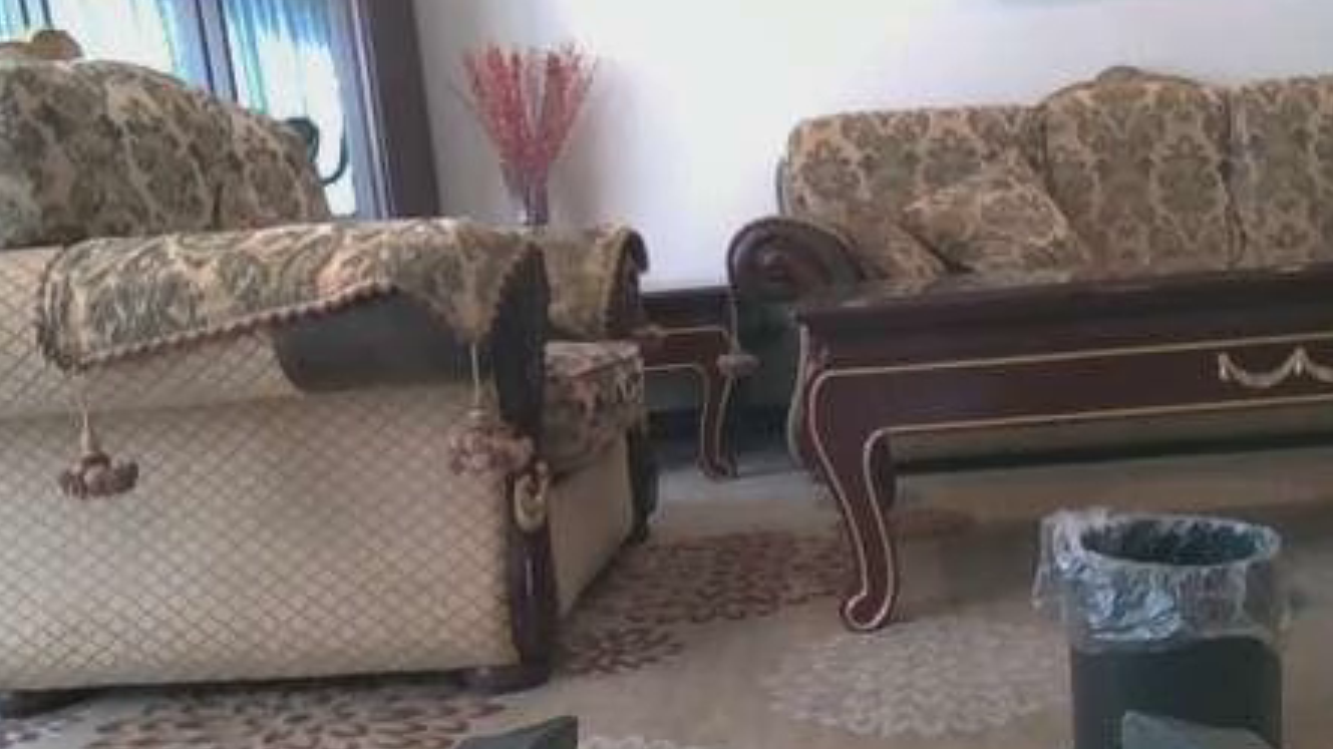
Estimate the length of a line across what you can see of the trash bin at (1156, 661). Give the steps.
Actual size ≈ 20.1 cm
Endpoints: (1072, 657), (1279, 667)
Size in the image = sqrt((1279 - 1072)^2 + (667 - 657)^2) = 207 px
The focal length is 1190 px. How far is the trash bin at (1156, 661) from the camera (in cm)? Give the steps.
Depth = focal length * actual size / size in the image = 1190 * 20.1 / 207 = 115.6 cm
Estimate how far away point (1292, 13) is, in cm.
359.1
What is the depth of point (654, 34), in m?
3.705
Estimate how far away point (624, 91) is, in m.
3.745
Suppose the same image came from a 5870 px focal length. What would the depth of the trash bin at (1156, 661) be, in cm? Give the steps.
Depth = focal length * actual size / size in the image = 5870 * 20.1 / 207 = 570.0 cm
